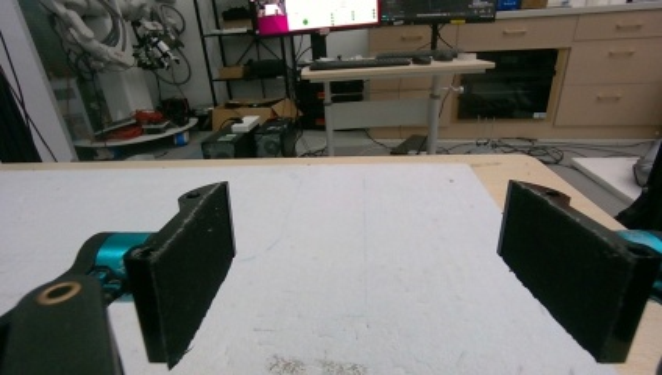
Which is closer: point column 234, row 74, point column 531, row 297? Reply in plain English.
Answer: Checking point column 234, row 74 against point column 531, row 297, the one with less depth is point column 531, row 297.
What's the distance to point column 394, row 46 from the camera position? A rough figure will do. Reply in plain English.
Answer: The estimated depth of point column 394, row 46 from the camera is 8 ft.
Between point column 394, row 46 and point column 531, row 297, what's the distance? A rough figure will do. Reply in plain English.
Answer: The estimated distance from point column 531, row 297 to point column 394, row 46 is 8 ft.
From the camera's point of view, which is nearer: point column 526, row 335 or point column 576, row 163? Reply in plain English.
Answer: Of point column 526, row 335 and point column 576, row 163, the camera is closer to point column 526, row 335.
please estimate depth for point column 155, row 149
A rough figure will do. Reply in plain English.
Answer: From the viewpoint of this photo, point column 155, row 149 is 9 ft away.
